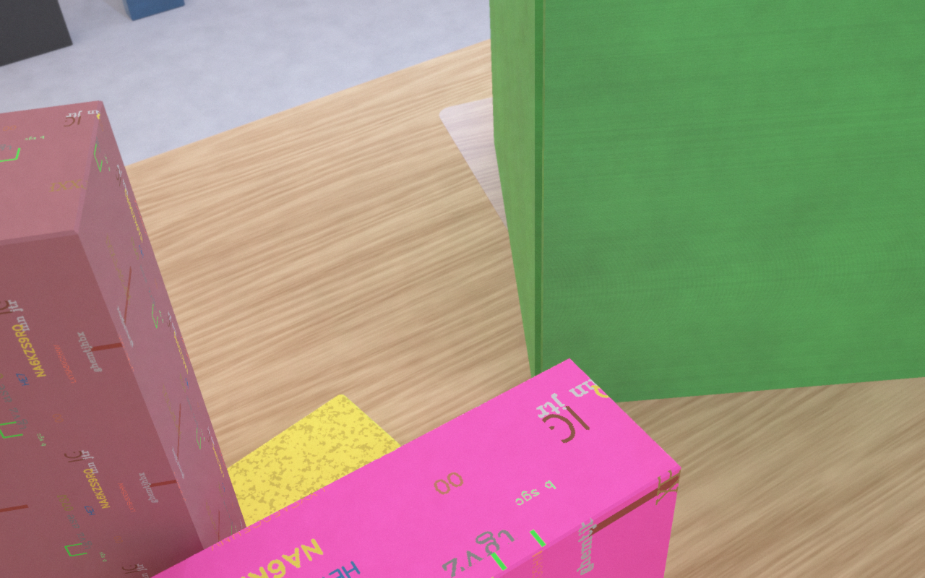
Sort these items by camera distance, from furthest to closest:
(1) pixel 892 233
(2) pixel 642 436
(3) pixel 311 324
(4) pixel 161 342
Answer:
(3) pixel 311 324 → (1) pixel 892 233 → (2) pixel 642 436 → (4) pixel 161 342

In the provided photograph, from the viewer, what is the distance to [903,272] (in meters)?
0.522

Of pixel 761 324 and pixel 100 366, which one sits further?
pixel 761 324

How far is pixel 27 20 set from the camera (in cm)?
220.1

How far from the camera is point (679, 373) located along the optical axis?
1.852 feet

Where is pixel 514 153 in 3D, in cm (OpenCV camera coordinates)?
(3.1, -8.0, 58.9)

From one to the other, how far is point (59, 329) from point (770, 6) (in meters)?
0.314

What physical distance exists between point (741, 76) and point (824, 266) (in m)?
0.132

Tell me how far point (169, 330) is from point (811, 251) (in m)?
0.341

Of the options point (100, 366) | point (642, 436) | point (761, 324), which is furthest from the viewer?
point (761, 324)

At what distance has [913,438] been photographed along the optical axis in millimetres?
548

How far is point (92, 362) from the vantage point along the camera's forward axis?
0.243m

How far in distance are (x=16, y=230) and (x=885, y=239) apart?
1.397 ft

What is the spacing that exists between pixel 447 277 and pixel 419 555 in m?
0.394

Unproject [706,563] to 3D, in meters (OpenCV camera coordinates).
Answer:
(0.122, 0.137, 0.497)

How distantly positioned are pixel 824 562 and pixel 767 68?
245 mm

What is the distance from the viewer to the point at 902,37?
0.428m

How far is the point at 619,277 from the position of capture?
51.1 cm

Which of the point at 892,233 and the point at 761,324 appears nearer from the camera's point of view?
the point at 892,233

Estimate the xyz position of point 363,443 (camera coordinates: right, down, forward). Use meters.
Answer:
(-0.052, 0.082, 0.526)

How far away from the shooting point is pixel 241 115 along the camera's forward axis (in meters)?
2.030

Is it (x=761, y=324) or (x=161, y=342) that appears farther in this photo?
(x=761, y=324)

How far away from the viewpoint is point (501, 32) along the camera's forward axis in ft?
1.997
